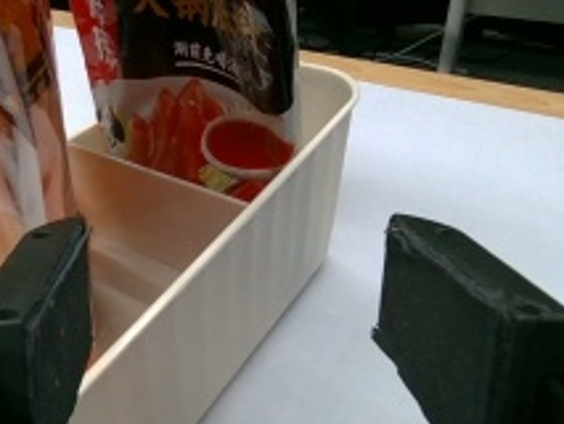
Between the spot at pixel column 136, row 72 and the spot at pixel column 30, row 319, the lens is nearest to the spot at pixel column 30, row 319.
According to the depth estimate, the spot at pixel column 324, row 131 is 8.5 inches from the camera.
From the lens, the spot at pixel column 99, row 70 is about 10.7 inches away.
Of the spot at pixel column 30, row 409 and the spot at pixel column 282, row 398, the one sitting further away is the spot at pixel column 282, row 398.
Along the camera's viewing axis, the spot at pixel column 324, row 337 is 10.2 inches out.
